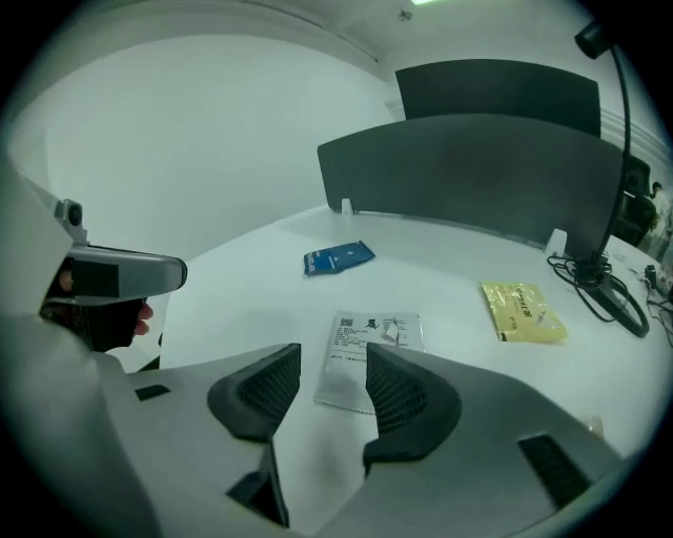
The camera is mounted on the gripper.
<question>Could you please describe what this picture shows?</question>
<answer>A gripper with dark ridged fingertips reaches over a white table holding a blue packet, a yellow packet and a whitish packet, with dark panels behind them.</answer>
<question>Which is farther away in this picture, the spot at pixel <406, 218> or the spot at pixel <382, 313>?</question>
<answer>spot at pixel <406, 218></answer>
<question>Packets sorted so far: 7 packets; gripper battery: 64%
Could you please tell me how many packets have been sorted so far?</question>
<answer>So far, 7 packets have been sorted.</answer>
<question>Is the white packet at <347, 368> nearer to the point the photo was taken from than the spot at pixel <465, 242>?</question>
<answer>yes</answer>
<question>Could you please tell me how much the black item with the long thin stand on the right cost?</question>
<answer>I'm sorry, but the photo doesn't show its price, so I can't tell.</answer>
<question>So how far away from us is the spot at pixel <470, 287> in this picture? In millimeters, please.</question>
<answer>170</answer>
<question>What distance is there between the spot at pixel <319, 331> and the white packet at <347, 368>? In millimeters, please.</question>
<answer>52</answer>
